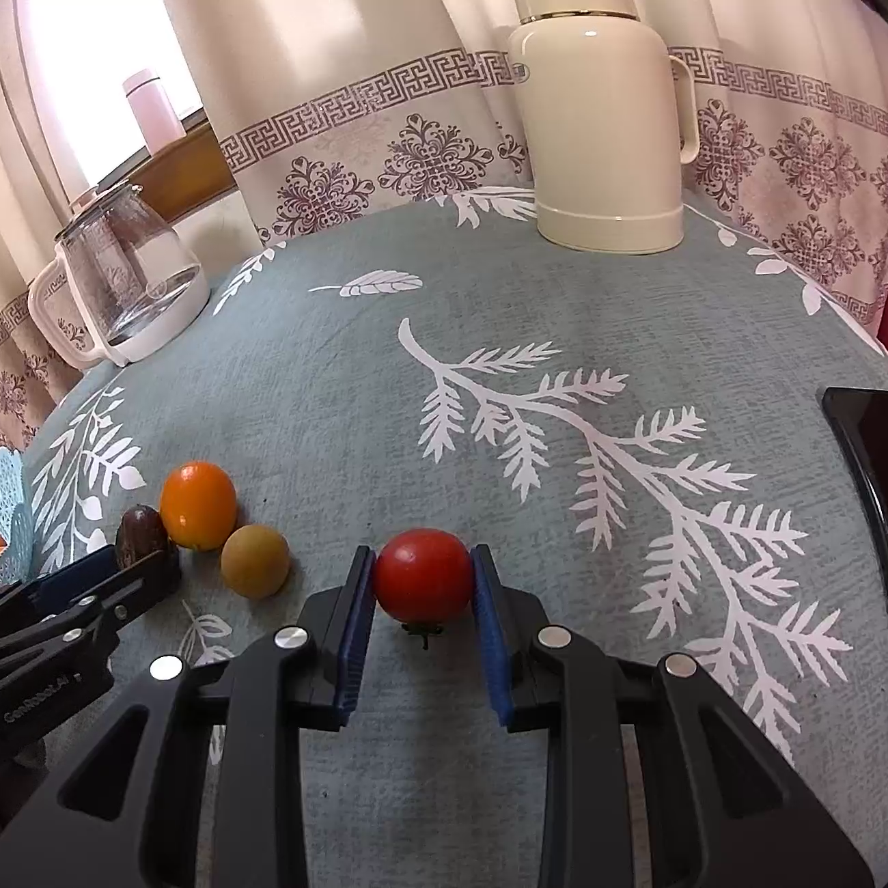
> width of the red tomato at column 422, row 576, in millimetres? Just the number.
28
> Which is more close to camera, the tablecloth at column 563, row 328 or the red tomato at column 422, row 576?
red tomato
